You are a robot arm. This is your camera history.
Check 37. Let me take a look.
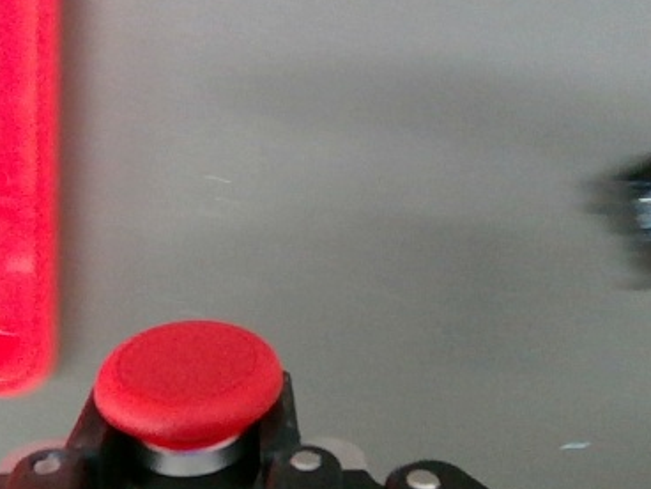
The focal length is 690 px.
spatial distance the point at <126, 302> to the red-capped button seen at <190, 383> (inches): 10.8
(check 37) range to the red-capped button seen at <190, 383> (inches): 5.3
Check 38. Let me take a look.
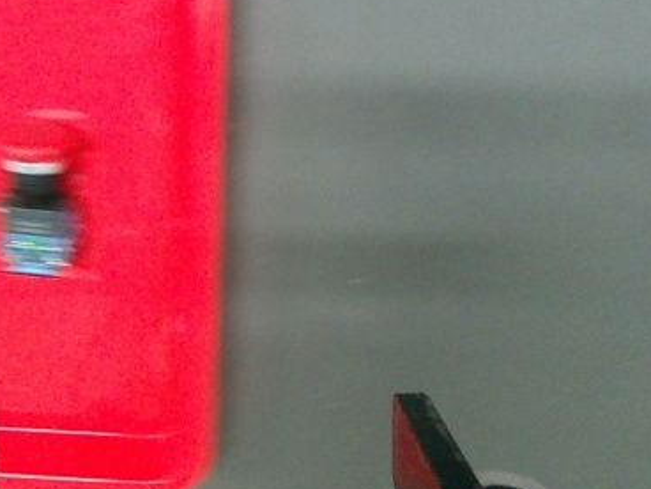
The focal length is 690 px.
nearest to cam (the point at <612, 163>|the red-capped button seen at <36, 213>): red-capped button seen at <36, 213>
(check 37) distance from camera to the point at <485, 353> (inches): 16.7
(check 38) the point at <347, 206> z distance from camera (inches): 15.3
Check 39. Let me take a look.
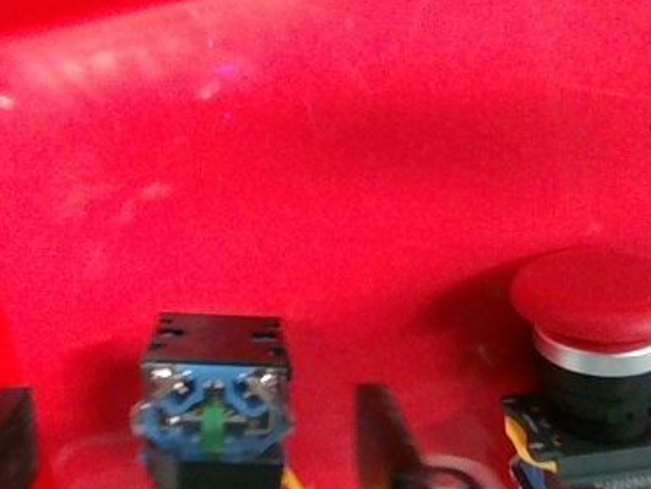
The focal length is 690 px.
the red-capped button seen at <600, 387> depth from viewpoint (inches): 6.5
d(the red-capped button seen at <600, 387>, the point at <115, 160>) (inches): 4.9
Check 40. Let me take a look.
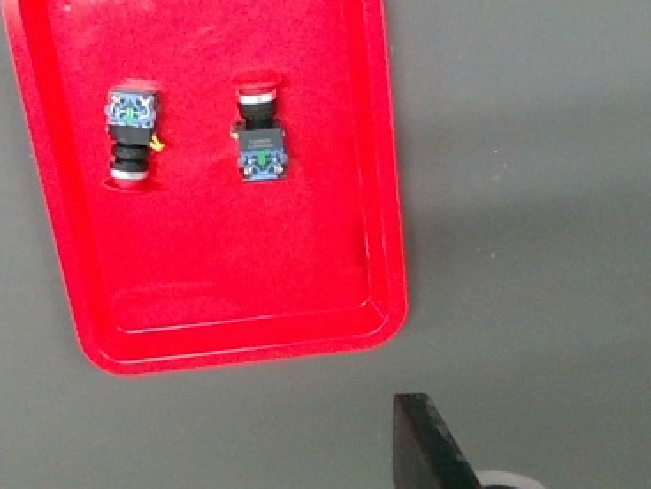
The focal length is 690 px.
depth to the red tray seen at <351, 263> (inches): 22.4
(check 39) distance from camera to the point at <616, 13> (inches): 6.6
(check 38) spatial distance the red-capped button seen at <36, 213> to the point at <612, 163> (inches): 12.3
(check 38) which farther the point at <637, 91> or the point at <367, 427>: point at <367, 427>
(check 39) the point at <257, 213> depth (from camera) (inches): 6.9
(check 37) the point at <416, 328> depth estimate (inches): 16.3
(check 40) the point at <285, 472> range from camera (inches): 25.3
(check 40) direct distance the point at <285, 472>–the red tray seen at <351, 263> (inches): 8.4
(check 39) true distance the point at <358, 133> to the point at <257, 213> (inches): 1.3
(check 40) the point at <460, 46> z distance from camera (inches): 20.2
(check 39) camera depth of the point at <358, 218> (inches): 7.0
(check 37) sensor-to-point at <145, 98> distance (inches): 13.3
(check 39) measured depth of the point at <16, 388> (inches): 6.0
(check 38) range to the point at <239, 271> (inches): 15.7
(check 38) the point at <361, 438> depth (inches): 18.0
